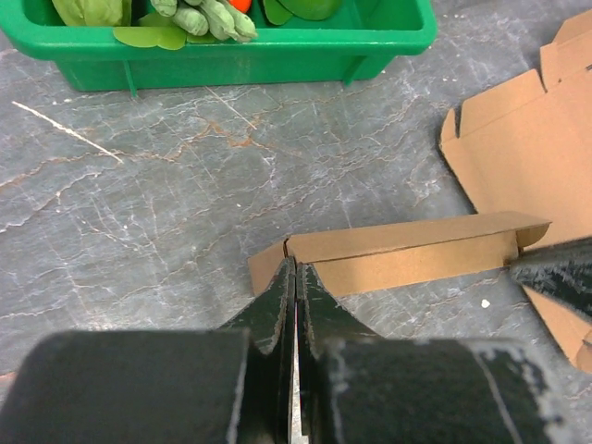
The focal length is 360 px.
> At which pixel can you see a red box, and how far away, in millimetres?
I can't spot any red box.
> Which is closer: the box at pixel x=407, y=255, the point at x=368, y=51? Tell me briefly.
The box at pixel x=407, y=255, it seems.
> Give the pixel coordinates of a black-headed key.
The camera can't see the black-headed key from here.
